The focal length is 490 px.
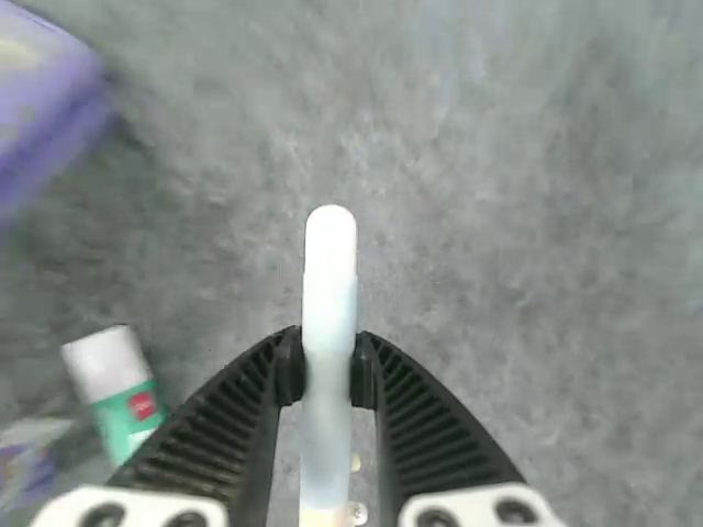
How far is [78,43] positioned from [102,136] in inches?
1.23

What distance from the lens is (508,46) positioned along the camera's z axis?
0.610 ft

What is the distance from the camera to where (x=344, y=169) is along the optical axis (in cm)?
18.4

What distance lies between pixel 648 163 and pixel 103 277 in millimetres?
210

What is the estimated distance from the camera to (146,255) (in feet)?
0.591

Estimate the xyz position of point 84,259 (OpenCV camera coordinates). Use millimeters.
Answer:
(-100, -2, 178)

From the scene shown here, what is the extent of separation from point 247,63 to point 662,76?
0.518 ft

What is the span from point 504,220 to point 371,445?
0.330 ft

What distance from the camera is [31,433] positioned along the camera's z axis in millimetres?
178

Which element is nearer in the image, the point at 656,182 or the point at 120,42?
the point at 120,42

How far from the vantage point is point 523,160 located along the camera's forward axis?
190 millimetres

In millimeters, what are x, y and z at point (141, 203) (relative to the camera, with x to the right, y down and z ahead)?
(-80, -22, 179)

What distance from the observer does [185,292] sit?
182 millimetres

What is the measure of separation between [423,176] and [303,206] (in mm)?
47

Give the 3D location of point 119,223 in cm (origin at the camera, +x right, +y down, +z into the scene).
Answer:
(-8.7, -1.5, 17.9)

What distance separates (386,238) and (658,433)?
13.5cm

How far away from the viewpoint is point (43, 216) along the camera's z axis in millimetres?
176

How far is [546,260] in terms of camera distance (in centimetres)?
19.3

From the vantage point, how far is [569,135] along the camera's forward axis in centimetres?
19.1
